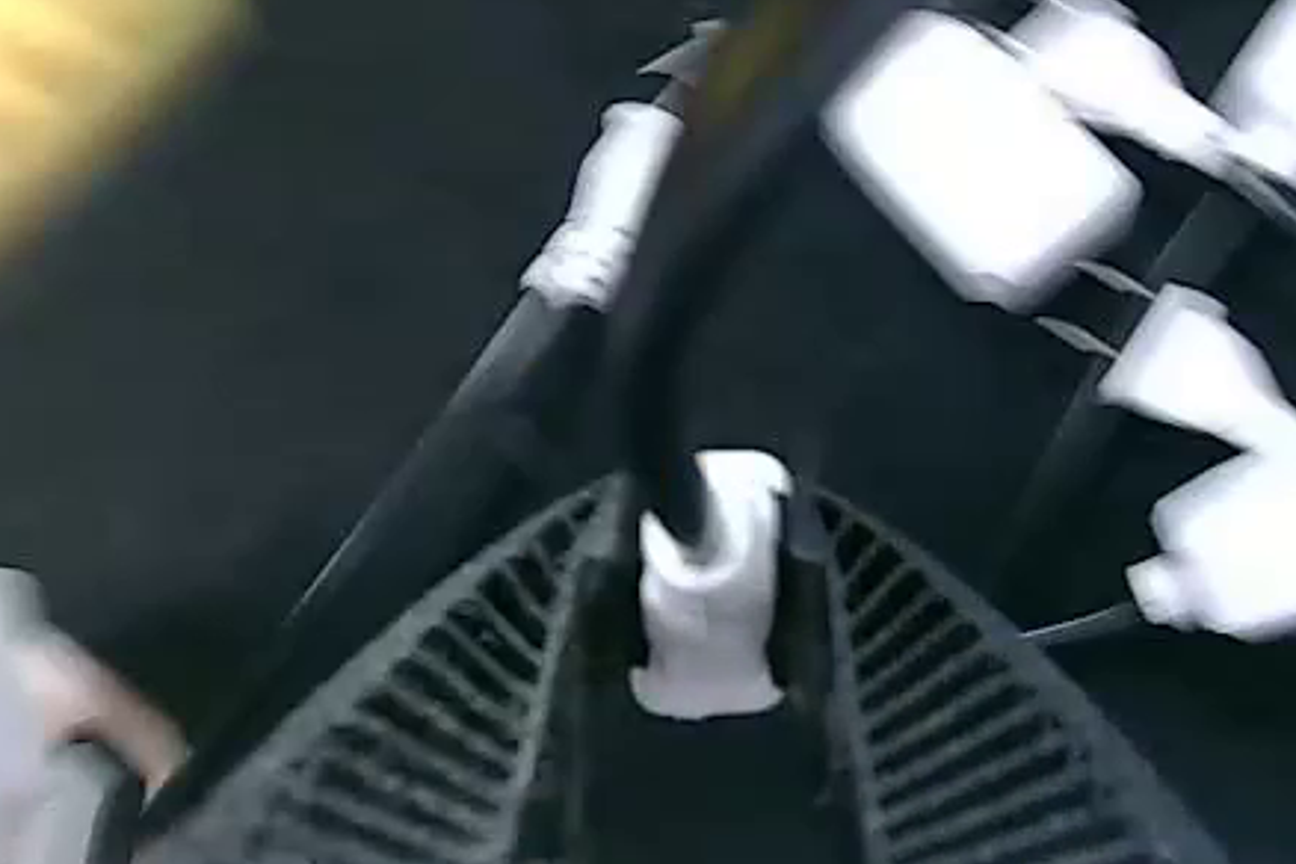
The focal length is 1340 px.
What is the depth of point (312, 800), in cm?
8.9
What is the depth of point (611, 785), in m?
0.235
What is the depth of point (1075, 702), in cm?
9.9
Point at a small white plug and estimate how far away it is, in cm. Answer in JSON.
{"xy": [708, 605], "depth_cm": 12.0}
